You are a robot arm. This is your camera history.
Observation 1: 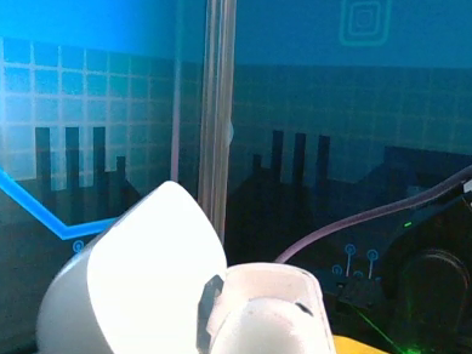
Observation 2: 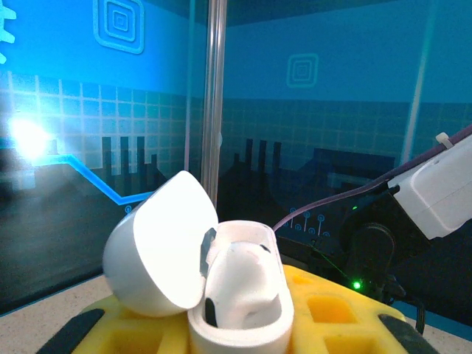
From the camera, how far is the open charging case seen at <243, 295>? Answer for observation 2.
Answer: 68 mm
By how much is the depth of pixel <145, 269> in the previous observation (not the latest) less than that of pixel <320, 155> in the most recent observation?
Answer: 605 mm
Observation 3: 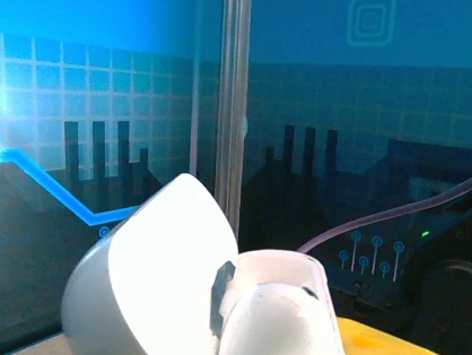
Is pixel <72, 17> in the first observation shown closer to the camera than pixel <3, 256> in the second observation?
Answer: No
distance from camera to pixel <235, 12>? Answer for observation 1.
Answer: 812 mm
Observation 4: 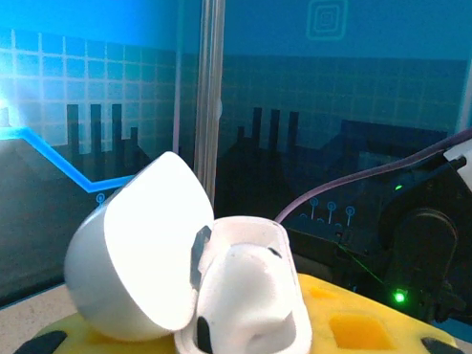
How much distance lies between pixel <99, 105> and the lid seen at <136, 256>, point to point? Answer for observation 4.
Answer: 636 mm
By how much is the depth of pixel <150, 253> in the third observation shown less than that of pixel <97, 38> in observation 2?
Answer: 487 mm
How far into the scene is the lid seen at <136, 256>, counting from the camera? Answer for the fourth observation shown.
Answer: 64 mm
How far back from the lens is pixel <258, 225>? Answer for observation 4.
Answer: 100 mm
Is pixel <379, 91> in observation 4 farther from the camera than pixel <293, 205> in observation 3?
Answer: No
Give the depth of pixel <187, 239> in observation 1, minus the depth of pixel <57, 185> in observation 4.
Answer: -524 mm
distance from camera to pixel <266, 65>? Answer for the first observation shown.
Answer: 788 mm
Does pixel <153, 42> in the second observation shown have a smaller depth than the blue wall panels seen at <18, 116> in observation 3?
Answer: No
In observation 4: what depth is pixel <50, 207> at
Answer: 609 mm
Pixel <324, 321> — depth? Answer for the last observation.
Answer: 75 mm
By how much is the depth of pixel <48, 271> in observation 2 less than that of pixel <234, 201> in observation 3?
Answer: 309 mm
